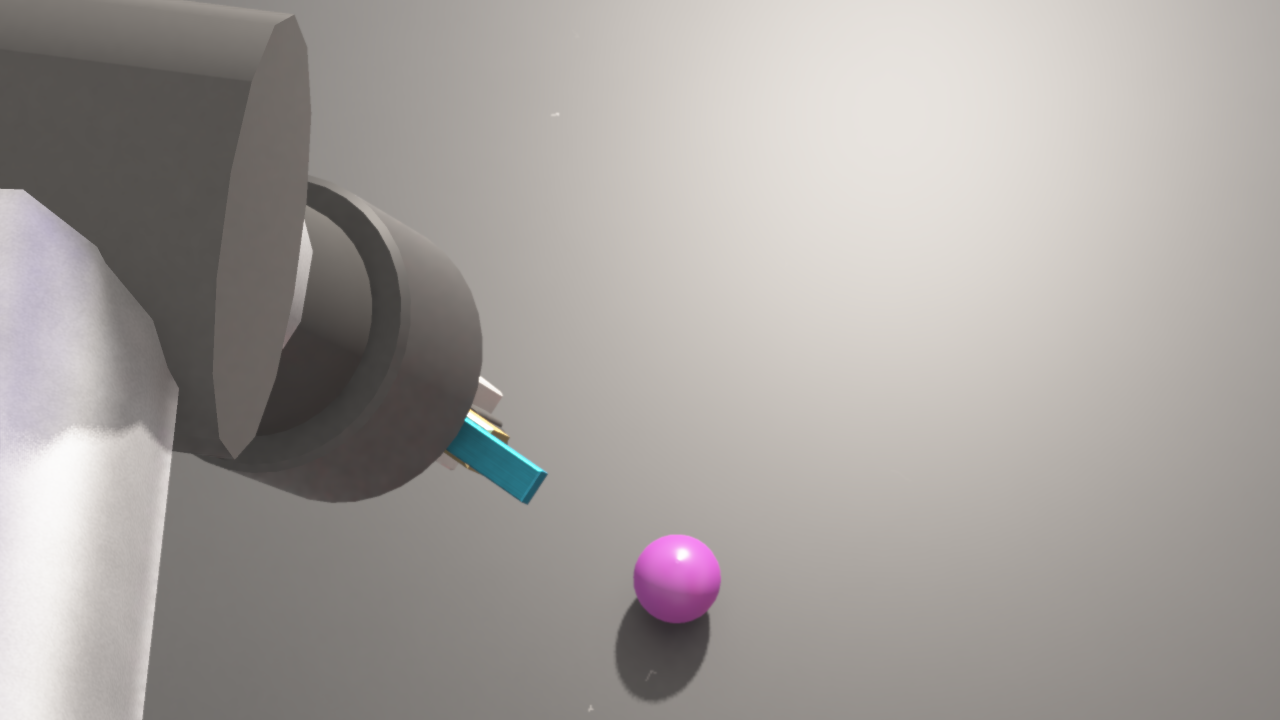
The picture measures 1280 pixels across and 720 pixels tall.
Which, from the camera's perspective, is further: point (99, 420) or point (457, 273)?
point (457, 273)

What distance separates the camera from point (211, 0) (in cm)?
119.3

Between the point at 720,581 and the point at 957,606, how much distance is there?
79 millimetres

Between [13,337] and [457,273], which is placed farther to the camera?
[457,273]

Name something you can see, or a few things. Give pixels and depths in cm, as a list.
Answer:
- ball [677,578]: 106.2 cm

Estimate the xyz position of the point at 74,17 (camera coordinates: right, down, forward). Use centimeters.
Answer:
(-12.2, -7.4, 71.8)

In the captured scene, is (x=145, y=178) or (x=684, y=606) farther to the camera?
(x=684, y=606)

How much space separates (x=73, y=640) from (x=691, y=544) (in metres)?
0.453

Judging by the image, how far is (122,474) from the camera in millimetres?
668

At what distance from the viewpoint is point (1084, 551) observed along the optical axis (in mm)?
1097

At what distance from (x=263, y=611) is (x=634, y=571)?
0.401ft

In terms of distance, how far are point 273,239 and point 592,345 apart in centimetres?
38.4

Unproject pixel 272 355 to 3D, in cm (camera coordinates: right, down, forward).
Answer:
(-8.5, -0.1, 77.2)

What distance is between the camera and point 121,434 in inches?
26.52

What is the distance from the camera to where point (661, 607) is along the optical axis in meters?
1.066

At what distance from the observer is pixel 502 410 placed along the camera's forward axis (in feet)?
3.672

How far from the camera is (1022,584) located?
1.091 metres

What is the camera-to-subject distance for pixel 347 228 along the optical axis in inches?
33.91
